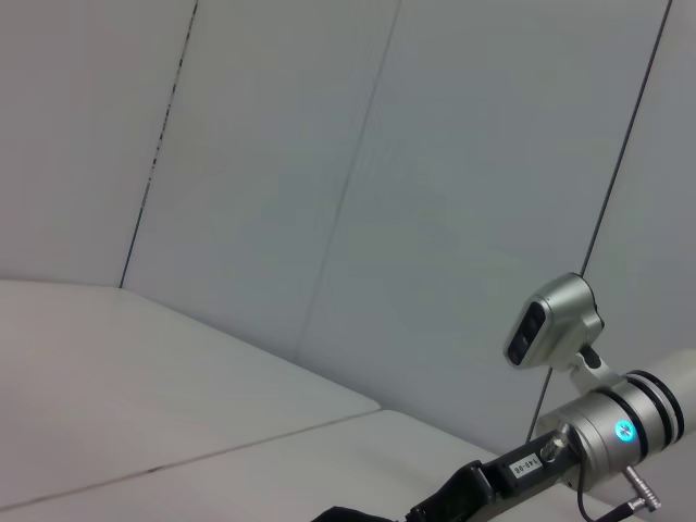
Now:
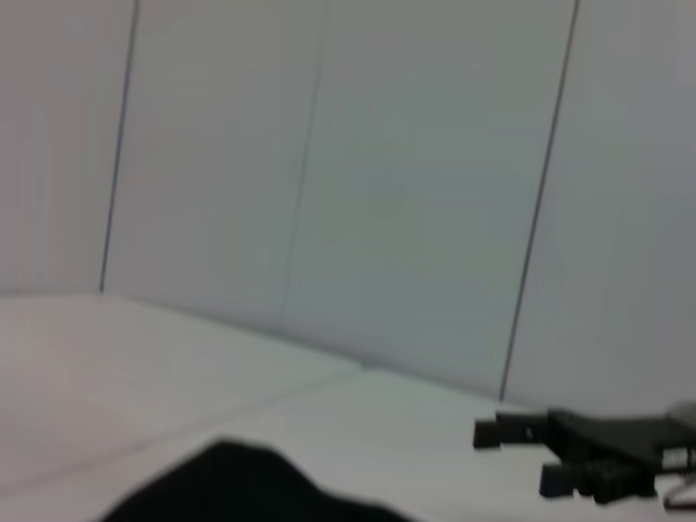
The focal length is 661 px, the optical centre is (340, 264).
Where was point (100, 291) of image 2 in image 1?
[118, 289]
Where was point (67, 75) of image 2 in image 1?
[121, 68]
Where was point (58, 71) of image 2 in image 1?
[112, 62]
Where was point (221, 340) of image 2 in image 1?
[237, 360]
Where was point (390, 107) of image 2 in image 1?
[445, 146]
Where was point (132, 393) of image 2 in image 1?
[144, 408]
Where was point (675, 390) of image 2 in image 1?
out of view
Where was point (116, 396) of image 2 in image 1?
[129, 409]
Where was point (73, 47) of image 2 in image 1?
[130, 41]
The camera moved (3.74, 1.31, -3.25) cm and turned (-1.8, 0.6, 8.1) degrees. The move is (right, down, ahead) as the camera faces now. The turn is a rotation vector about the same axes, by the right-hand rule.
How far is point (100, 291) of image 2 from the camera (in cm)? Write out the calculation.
Same point in image 1: (118, 289)
Lens distortion: small
Without the rotation = (118, 289) rotated by (1.8, -0.6, -8.1) degrees = (115, 300)
Parallax in x = 115 - 100 = 15 px
Pixels from centre = 115 - 340 = -225 px
Depth = (focal length * move right - pixels from centre * move ahead) / parallax = (661 * 3.74 - (-225) * (-3.25)) / 15 = (2472.14 - 731.25) / 15 = 1740.89 / 15 = 116.1 cm
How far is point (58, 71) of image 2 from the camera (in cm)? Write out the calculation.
Same point in image 1: (112, 62)
Lens distortion: small
Without the rotation = (112, 62) rotated by (1.8, -0.6, -8.1) degrees = (74, 74)
Parallax in x = 74 - 58 = 16 px
Pixels from centre = 74 - 340 = -266 px
Depth = (focal length * move right - pixels from centre * move ahead) / parallax = (661 * 3.74 - (-266) * (-3.25)) / 16 = (2472.14 - 864.5) / 16 = 1607.64 / 16 = 100.5 cm
